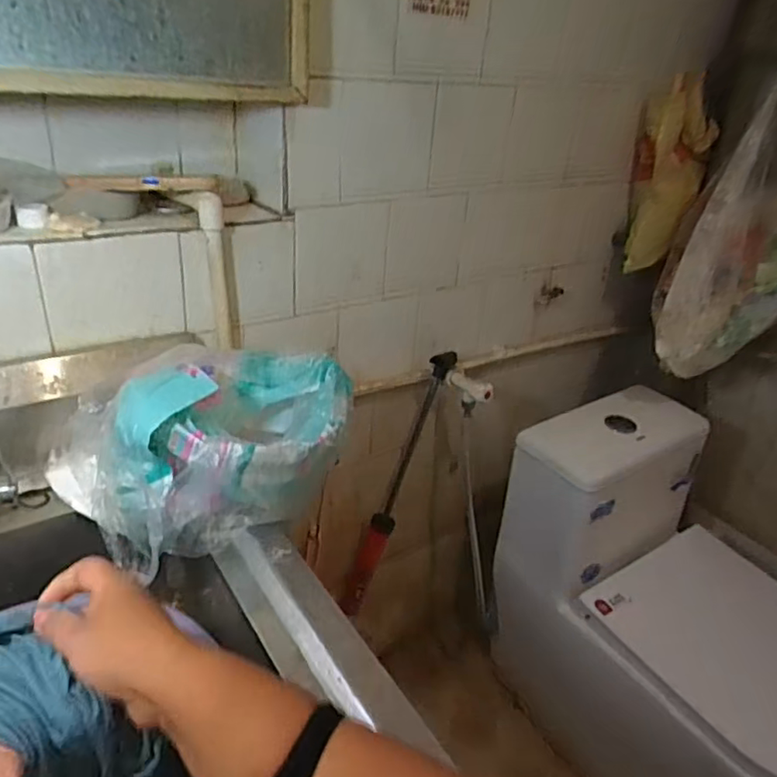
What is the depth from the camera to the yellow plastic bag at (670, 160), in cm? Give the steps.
Edges: (691, 72), (650, 267)
Real size across the view ≈ 37.4 cm
Size in the image = √((691 - 650)² + (267 - 72)²) = 199 px
Focal length ≈ 600 px
Depth = focal length × real size / size in the image = 600 × 37.4 / 199 = 112.8 cm
